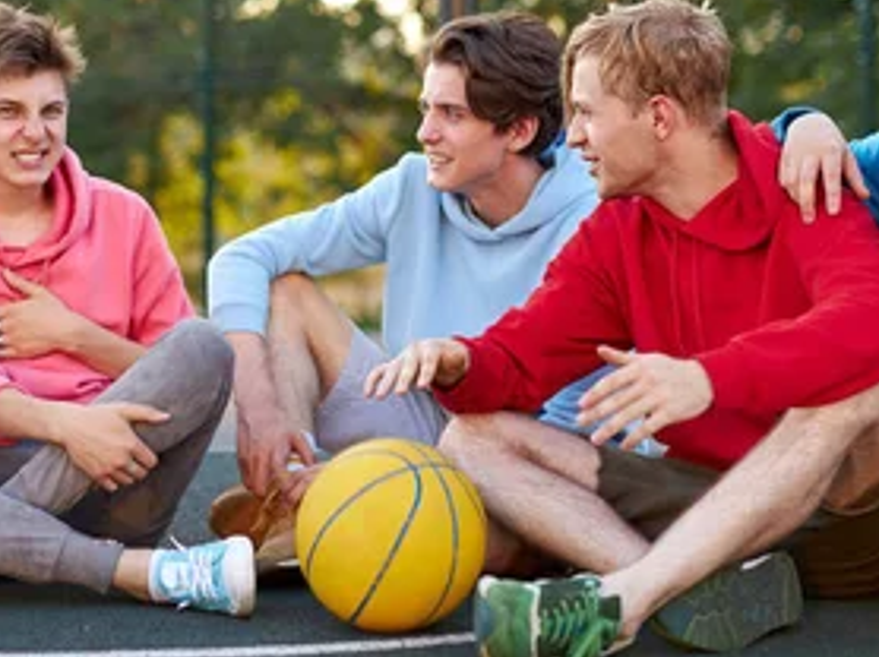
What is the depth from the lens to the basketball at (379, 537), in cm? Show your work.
Opposite edges: (392, 438), (392, 634)
Real span across the view: about 27.6 cm
Span in pixels = 634 - 438 = 196 px
Focal length: about 2350 px
Distance = focal length * real span / span in pixels = 2350 * 27.6 / 196 = 330.9 cm
